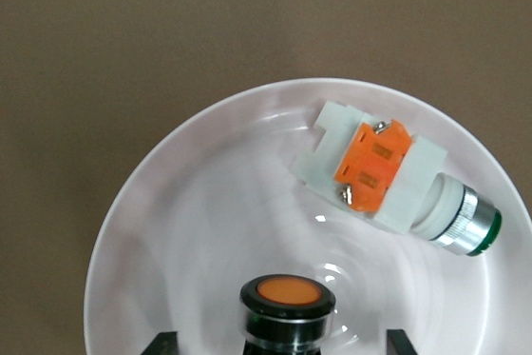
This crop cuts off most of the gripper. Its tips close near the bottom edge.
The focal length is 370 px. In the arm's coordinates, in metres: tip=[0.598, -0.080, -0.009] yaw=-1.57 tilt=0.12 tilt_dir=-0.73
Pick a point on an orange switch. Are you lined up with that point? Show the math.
Orange switch: at (283, 342)
Spot straight below the gripper: (282, 339)
Offset right in the picture ≈ -0.001 m
Offset up in the picture ≈ 0.016 m
Picture right, in the arm's axes = (cos(yaw), sin(yaw)) = (cos(-1.57), sin(-1.57)) = (0.001, -1.000)
Picture up, in the arm's axes = (-sin(yaw), cos(yaw)) = (1.000, 0.001)
Move = offset right * picture right + offset up * picture up = -0.001 * (0.001, -1.000) + 0.016 * (1.000, 0.001) = (0.016, 0.001) m
Goal = tip + move = (0.598, -0.080) + (0.016, 0.001) = (0.614, -0.079) m
Length of the move = sqrt(0.016^2 + 0.001^2) = 0.016 m
Lined up (within 0.02 m)? 0.016 < 0.02, so yes
